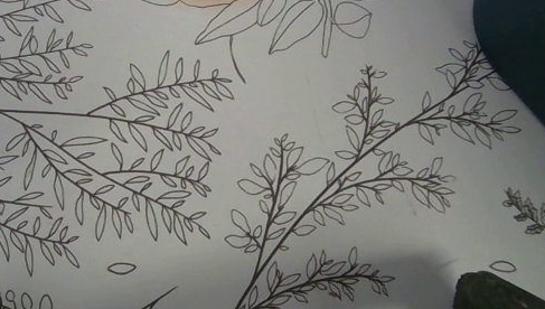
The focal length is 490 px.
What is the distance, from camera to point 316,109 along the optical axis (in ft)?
0.36

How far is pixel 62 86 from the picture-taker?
0.347ft

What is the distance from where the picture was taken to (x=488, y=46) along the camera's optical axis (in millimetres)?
116

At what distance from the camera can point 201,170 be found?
0.10 meters

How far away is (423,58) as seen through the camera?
11.6 cm

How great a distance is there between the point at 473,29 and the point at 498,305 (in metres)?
0.07

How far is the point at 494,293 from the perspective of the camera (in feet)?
0.28

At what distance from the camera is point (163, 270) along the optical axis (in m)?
0.10

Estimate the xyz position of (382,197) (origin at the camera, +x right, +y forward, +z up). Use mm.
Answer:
(23, 108, -9)

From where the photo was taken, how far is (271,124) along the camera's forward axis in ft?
0.36

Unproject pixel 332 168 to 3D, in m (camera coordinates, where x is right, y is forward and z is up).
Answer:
(0.013, 0.108, -0.003)

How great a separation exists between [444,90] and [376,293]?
48 mm

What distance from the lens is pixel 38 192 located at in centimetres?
10.1

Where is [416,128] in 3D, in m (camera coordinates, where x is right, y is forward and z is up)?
(0.032, 0.112, 0.006)

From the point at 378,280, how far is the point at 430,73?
4.8 centimetres

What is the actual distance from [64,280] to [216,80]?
54 millimetres

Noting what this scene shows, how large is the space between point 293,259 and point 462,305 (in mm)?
33

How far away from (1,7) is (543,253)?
134mm
